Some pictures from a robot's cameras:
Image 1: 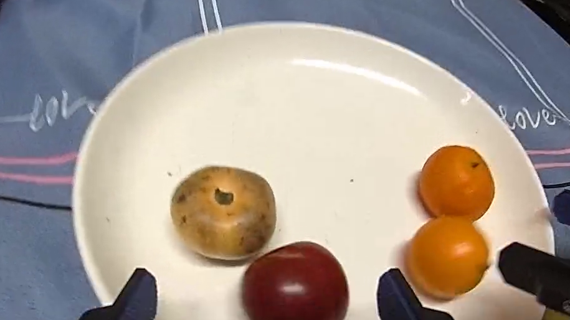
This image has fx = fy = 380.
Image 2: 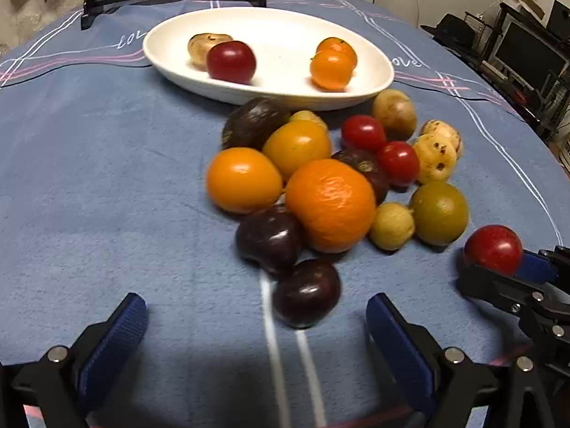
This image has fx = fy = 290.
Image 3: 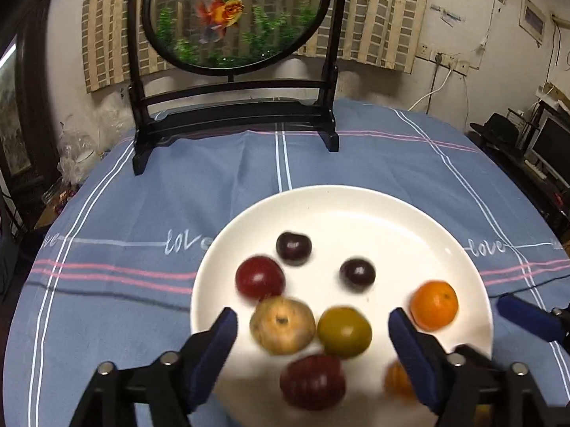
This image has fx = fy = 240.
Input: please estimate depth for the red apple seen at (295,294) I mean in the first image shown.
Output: The distance between the lens and the red apple seen at (295,294) is 5.0 inches.
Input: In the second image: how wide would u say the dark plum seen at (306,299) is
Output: To grasp the dark plum seen at (306,299), the gripper must open about 1.2 inches.
